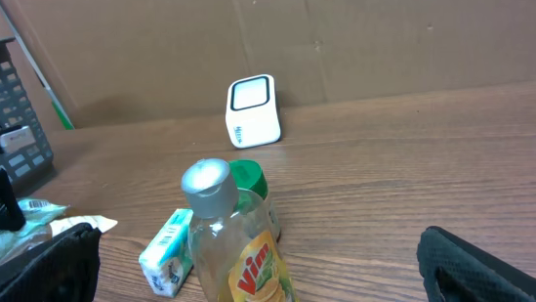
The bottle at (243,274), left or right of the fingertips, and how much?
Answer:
1.6 cm left
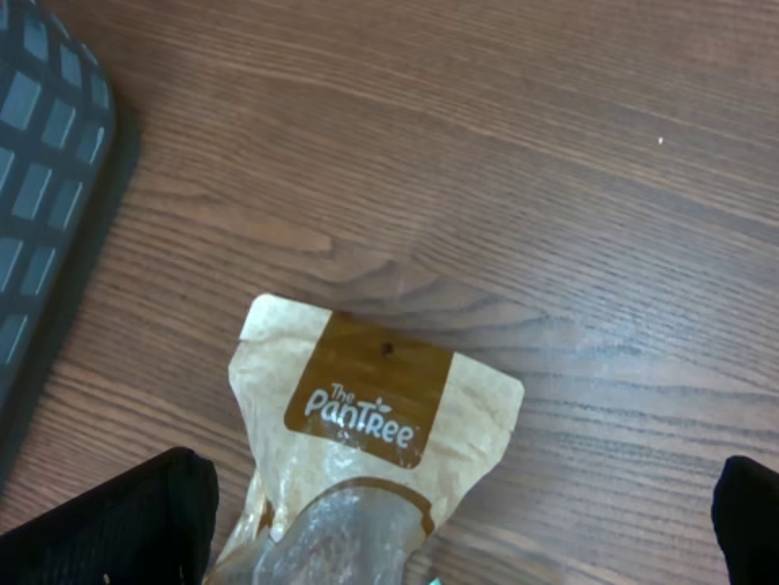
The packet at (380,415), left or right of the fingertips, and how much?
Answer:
3.7 cm left
